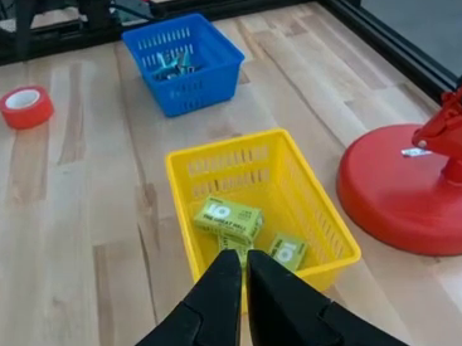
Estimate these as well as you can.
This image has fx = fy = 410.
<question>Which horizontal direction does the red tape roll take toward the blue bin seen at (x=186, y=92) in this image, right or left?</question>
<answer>Right.</answer>
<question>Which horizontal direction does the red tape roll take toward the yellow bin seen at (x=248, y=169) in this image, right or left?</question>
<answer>Right.</answer>
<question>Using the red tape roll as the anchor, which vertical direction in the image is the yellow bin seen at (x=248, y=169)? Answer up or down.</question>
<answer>Down.</answer>
